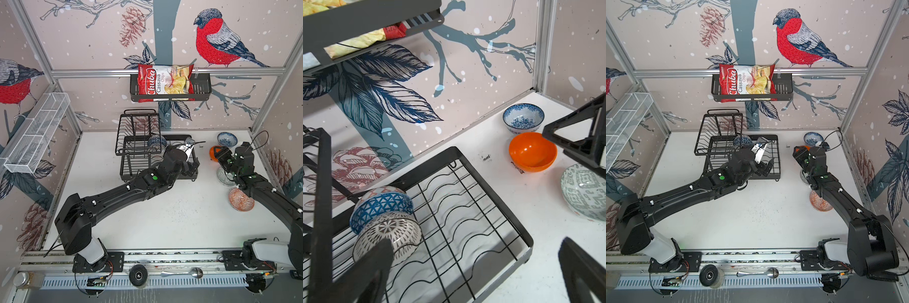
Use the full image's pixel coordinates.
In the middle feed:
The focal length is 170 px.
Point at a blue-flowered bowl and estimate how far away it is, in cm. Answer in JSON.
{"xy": [523, 120], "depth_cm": 55.4}
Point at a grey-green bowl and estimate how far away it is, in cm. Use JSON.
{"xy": [597, 191], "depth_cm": 36.5}
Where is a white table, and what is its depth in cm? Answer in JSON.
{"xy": [534, 215], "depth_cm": 36.8}
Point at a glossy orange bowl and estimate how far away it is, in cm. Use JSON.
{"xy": [533, 152], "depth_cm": 44.7}
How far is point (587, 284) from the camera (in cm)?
7.2
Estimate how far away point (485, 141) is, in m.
0.544
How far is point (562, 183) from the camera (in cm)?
35.3
